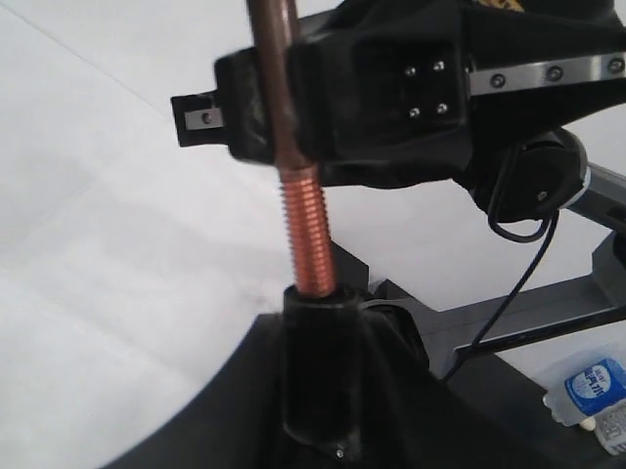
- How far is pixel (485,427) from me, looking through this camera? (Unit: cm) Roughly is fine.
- 7 cm
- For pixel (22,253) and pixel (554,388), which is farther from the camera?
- pixel (554,388)
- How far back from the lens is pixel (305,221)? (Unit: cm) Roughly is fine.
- 10 cm
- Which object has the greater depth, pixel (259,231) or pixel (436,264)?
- pixel (436,264)
